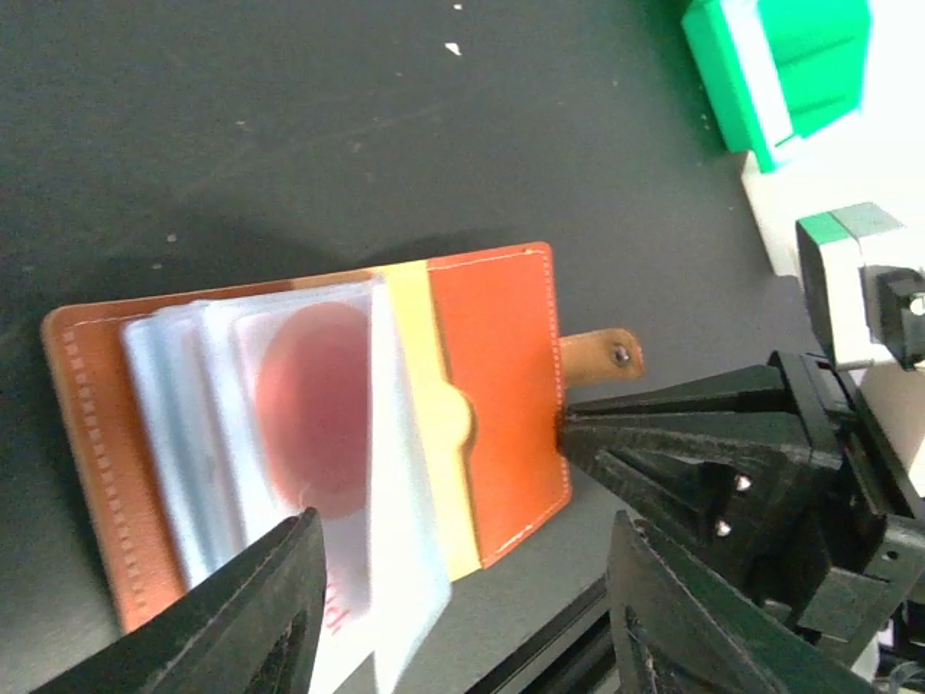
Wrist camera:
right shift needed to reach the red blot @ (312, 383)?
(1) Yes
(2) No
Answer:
(2) No
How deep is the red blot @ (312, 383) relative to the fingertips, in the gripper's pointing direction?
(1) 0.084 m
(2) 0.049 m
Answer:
(2) 0.049 m
